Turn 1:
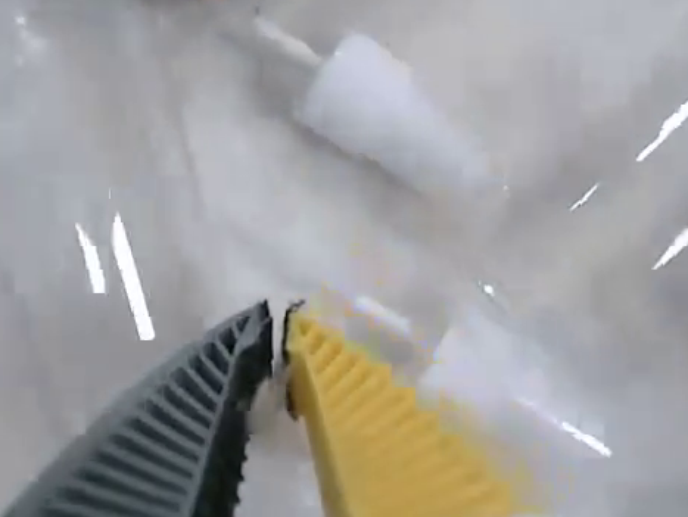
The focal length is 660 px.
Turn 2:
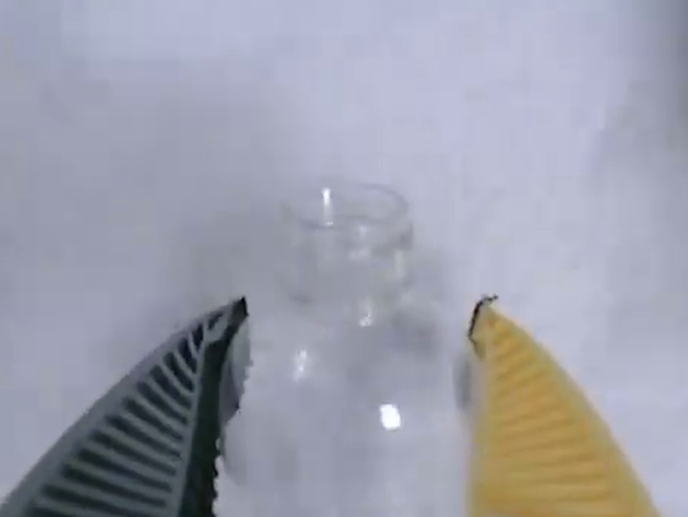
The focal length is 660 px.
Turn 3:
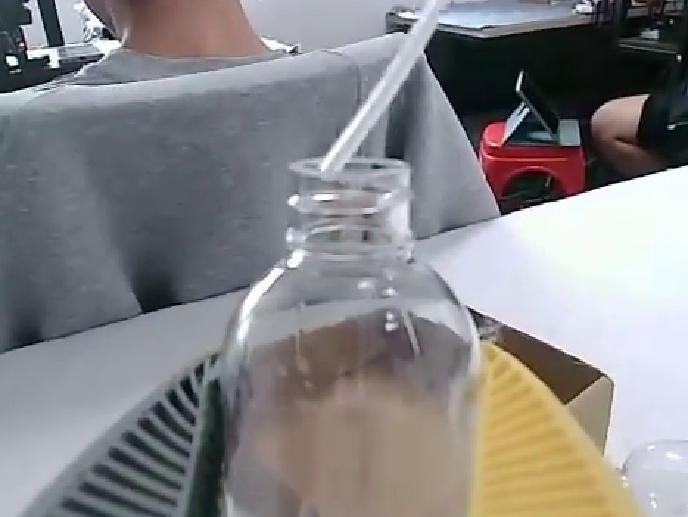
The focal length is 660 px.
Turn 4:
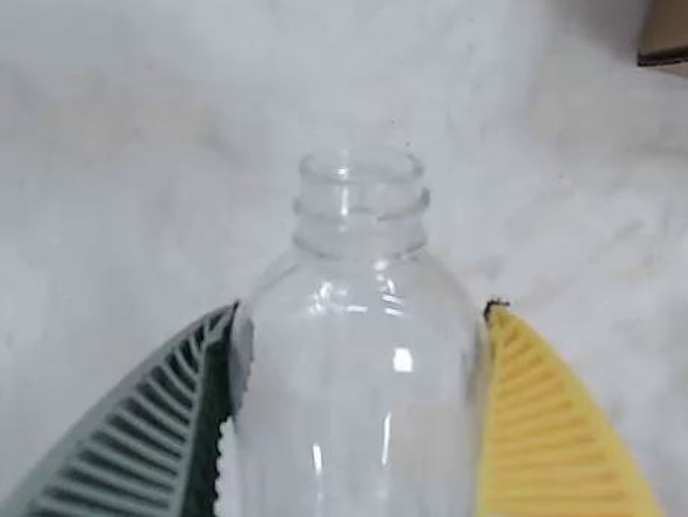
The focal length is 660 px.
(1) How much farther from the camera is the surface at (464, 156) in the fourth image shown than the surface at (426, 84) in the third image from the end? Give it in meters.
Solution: 0.073 m
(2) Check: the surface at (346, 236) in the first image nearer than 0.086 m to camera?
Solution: No
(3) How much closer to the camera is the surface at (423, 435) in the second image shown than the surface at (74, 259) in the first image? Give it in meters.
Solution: 0.022 m
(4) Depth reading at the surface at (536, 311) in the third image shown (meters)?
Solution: Approximately 0.433 m
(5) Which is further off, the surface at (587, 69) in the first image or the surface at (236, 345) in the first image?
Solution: The surface at (587, 69) in the first image
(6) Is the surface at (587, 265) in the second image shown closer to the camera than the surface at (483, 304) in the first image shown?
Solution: Yes
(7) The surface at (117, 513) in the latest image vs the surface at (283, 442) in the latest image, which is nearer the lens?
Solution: The surface at (117, 513) in the latest image
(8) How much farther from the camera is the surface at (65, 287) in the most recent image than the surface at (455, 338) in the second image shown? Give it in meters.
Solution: 0.060 m
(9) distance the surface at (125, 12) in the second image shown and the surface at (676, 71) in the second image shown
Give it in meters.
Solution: Approximately 0.094 m
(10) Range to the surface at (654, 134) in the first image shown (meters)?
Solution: Approximately 0.161 m
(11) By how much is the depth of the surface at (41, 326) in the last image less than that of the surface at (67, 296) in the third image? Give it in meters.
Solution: 0.263 m
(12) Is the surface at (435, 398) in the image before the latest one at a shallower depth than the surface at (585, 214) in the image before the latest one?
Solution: Yes
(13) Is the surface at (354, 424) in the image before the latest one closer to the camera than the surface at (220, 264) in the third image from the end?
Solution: Yes
